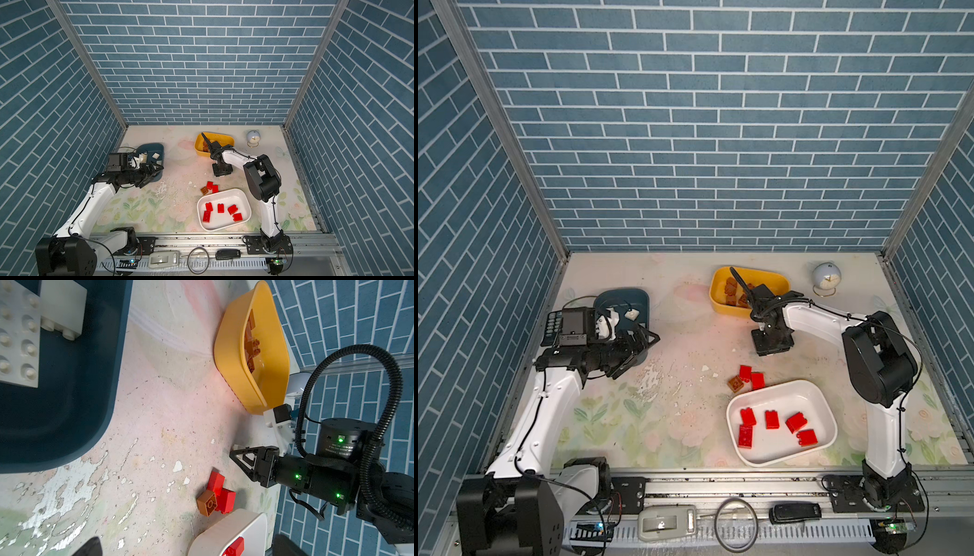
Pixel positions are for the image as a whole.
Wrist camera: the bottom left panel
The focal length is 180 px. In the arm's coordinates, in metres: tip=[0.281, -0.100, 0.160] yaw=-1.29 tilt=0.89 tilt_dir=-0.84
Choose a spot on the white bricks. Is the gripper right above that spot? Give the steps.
White bricks: pixel (4, 326)
Where the gripper would land: (83, 472)
Offset right in the picture ~ -0.051 m
Offset up in the picture ~ 0.116 m
Picture right, in the arm's axes = (cos(yaw), sin(yaw)) = (cos(-1.29), sin(-1.29)) = (0.277, -0.961)
Picture up, in the arm's axes = (-sin(yaw), cos(yaw)) = (0.961, 0.277)
Move = offset right * picture right + offset up * picture up = -0.051 * (0.277, -0.961) + 0.116 * (0.961, 0.277) = (0.097, 0.081) m
Target = tip + move = (0.281, -0.100) + (0.097, 0.081) = (0.378, -0.019) m
Distance to move = sqrt(0.097**2 + 0.081**2) = 0.126 m
Lined up (within 0.02 m)? 0.126 >= 0.02, so no
